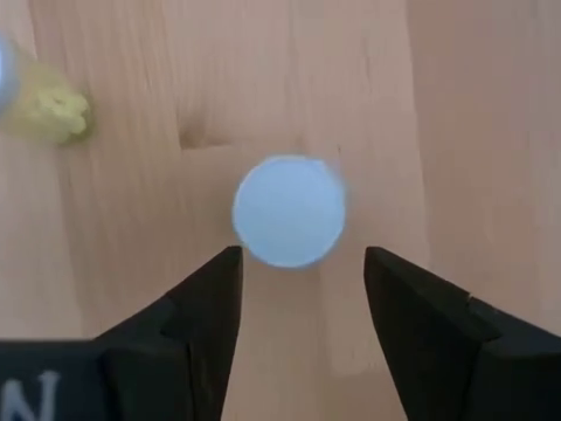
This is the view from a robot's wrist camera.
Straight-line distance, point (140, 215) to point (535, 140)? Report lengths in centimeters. 15.9
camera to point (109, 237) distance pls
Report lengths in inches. 5.3
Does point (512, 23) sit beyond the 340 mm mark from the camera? No
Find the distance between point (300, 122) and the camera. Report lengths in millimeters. 143
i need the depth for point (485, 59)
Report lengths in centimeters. 15.2
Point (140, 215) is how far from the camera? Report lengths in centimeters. 13.5
